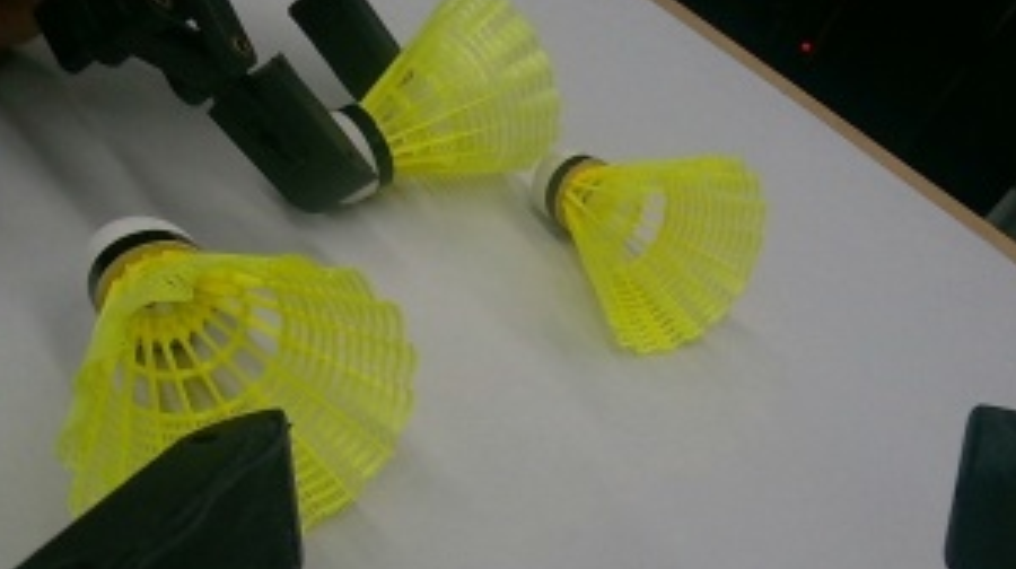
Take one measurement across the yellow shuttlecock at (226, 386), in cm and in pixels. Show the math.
True span ≈ 6.0 cm
Endpoints: (84, 361), (404, 419)
Apparent span = √((404 − 84)² + (419 − 361)²) = 325 px
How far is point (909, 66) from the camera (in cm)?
170.2
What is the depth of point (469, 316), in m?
0.221
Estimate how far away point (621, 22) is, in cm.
45.4
